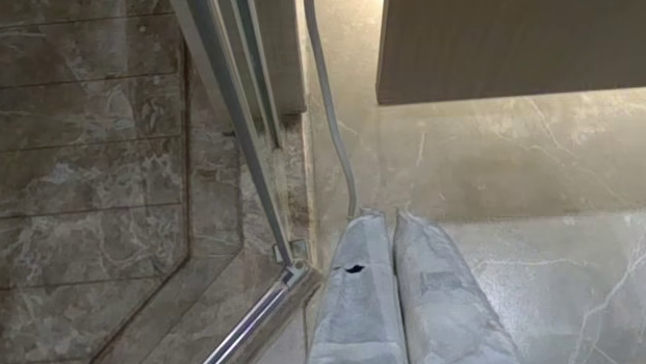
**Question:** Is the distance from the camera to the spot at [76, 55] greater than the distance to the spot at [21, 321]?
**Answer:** Yes.

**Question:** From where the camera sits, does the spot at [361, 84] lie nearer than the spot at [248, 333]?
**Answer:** No.

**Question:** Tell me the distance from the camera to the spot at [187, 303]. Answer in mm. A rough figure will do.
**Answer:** Approx. 681 mm.

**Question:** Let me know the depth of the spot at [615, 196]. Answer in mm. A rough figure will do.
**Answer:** Approx. 738 mm.

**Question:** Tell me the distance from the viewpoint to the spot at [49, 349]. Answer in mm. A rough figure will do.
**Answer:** Approx. 663 mm.

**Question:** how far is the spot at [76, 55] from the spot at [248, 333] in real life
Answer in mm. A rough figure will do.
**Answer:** Approx. 377 mm.

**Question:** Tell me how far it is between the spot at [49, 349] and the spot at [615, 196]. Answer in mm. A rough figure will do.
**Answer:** Approx. 615 mm.

